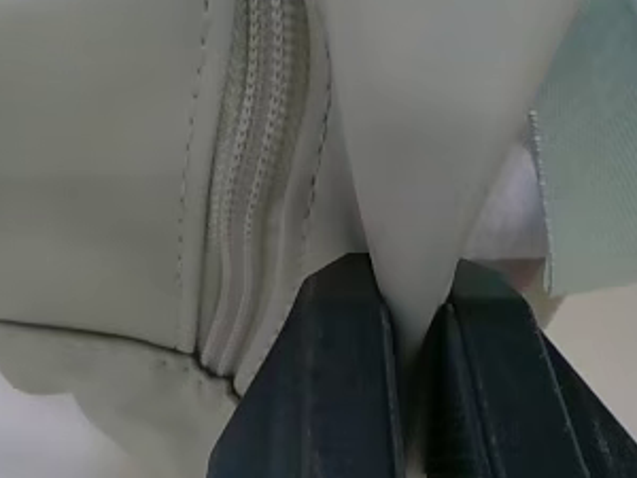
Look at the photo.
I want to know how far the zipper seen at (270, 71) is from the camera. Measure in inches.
Roughly 3.8 in.
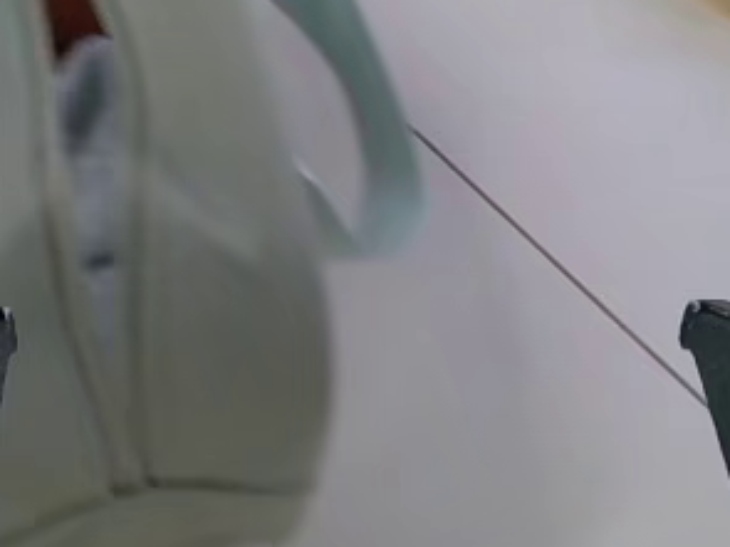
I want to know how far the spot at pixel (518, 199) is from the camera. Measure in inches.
Roughly 14.9 in.
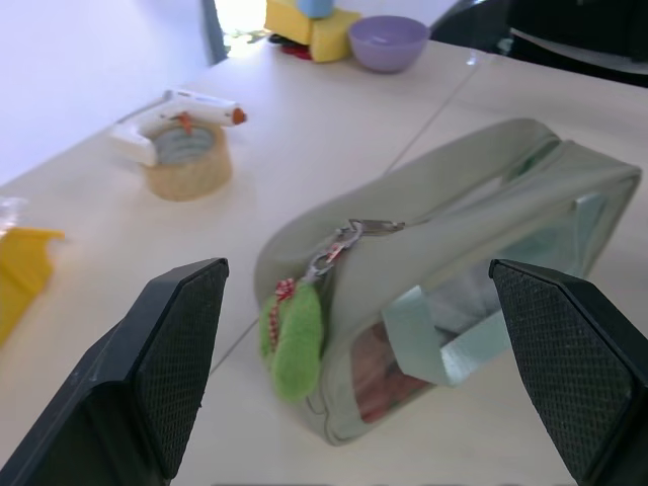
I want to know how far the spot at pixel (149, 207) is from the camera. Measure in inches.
Roughly 18.0 in.
